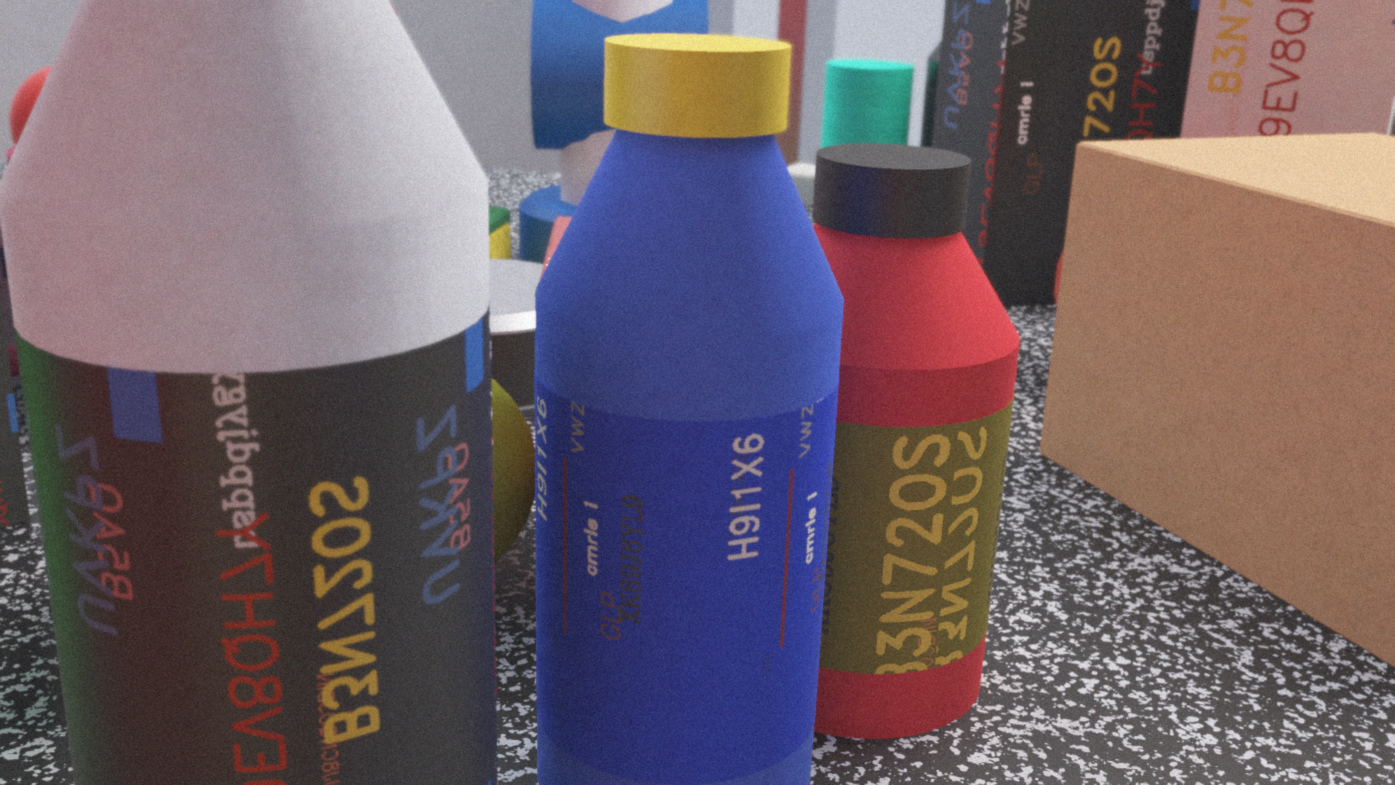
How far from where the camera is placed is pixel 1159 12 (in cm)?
57.6

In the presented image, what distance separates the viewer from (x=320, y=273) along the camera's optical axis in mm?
163

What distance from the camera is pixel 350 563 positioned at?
0.580 ft

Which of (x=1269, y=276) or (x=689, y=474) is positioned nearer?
(x=689, y=474)

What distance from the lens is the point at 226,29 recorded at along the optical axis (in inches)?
6.36

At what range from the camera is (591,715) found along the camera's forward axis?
0.24 m

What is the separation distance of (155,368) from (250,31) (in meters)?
0.04

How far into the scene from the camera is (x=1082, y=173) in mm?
401

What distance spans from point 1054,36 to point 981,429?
0.35m

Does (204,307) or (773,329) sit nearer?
(204,307)

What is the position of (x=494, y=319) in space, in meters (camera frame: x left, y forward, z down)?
(0.064, 0.435, -0.023)

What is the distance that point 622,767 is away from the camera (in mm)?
239

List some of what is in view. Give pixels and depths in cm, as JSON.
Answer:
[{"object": "bottle", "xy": [685, 434], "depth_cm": 21.7}]

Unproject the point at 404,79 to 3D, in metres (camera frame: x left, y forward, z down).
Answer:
(0.037, 0.176, -0.040)

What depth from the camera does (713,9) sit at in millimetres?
5303

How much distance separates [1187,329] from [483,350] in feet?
0.78

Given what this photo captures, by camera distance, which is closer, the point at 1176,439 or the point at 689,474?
the point at 689,474

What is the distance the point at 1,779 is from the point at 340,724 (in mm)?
115
